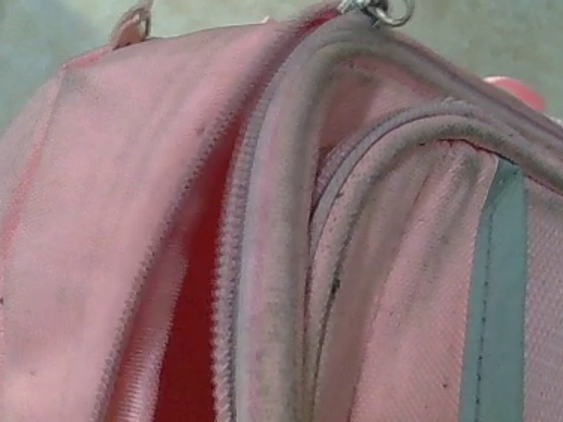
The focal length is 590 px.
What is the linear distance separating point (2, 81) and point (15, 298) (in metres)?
0.201

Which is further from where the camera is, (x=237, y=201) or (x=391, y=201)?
(x=391, y=201)

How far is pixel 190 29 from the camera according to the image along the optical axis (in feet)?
1.132

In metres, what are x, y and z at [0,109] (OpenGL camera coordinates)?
(-0.142, 0.051, -0.291)

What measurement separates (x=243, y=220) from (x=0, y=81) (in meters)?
0.261

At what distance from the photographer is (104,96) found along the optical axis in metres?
0.136

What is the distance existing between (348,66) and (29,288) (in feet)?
0.287

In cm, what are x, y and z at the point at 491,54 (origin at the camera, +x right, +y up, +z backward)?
(14.3, 10.7, -41.5)

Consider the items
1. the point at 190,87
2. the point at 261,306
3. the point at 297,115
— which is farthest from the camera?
the point at 190,87

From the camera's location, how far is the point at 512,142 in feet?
0.472

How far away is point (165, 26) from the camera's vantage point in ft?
1.118

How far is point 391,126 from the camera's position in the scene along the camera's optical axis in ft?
0.399

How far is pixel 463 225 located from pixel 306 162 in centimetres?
5.3

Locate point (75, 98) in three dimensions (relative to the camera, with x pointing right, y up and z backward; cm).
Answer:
(-4.9, 2.7, -13.9)

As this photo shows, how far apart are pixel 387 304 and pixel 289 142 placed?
0.042 metres

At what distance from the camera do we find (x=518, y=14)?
0.439 metres

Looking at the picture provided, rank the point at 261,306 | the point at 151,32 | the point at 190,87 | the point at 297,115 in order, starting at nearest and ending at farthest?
the point at 261,306 → the point at 297,115 → the point at 190,87 → the point at 151,32

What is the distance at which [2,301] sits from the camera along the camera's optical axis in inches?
5.44

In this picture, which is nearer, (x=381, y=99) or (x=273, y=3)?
(x=381, y=99)

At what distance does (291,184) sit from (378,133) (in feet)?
0.109

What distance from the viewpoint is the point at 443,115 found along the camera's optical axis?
132mm

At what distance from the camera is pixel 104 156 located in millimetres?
131

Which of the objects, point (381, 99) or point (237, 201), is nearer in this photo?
point (237, 201)
